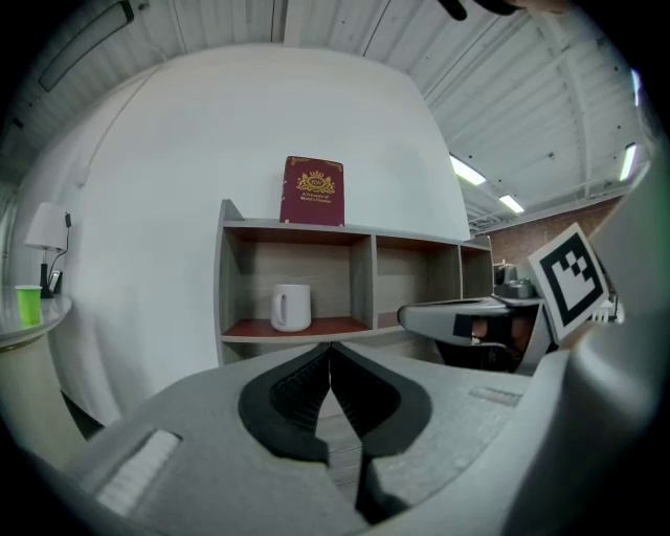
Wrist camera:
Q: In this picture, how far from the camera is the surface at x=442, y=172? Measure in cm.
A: 63.0 cm
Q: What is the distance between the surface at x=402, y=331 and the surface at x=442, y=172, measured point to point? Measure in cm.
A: 77.2 cm
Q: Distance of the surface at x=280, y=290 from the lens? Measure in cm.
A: 29.7 cm
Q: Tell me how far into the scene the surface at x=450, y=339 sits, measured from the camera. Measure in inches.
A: 4.3 in
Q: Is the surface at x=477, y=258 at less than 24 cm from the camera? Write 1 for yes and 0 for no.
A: 0
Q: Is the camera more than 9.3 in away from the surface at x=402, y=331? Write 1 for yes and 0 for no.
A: 1
